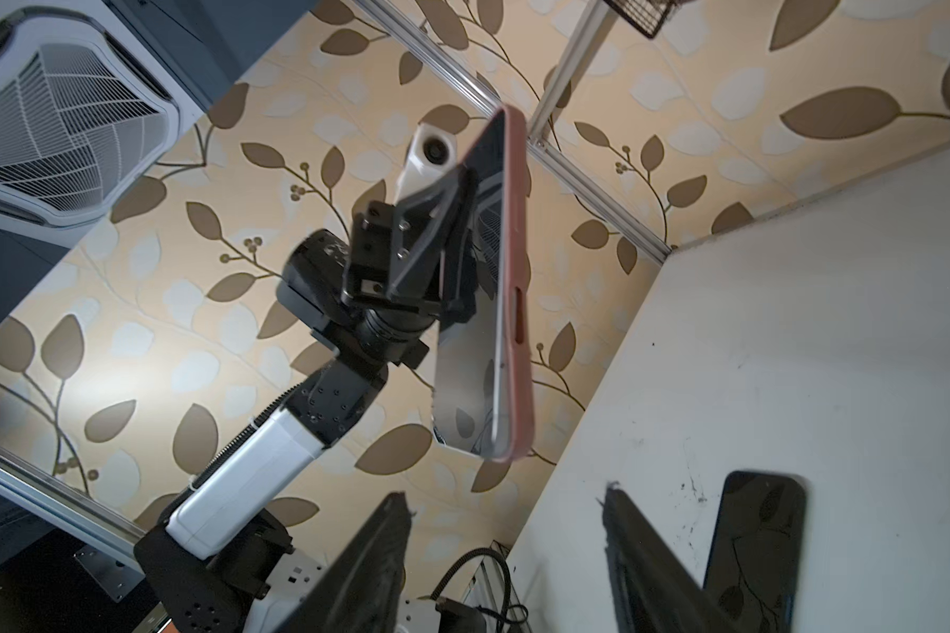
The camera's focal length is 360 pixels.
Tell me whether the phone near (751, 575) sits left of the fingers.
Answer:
No
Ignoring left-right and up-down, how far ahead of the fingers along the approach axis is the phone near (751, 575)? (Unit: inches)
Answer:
~4.5 in
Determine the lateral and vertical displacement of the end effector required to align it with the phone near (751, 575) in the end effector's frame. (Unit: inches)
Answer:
Right by 8.5 in, down by 9.6 in
